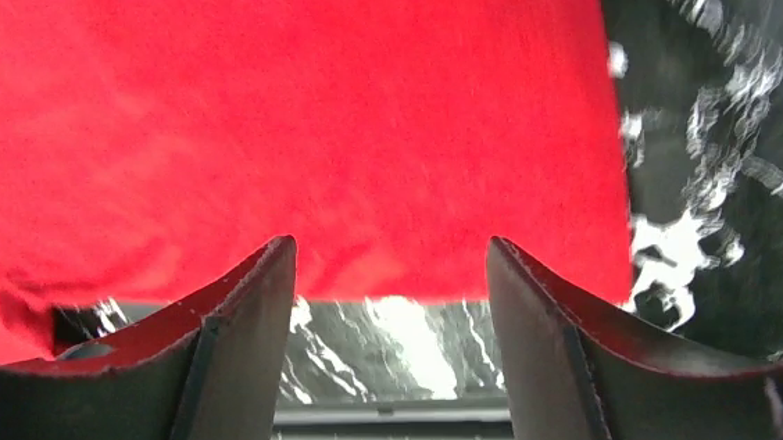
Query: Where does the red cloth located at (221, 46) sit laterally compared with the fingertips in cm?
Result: left 6.6 cm
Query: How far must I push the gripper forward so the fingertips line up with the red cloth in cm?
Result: 9.5 cm
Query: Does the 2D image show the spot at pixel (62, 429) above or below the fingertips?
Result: below
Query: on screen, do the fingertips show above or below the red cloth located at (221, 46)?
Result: below
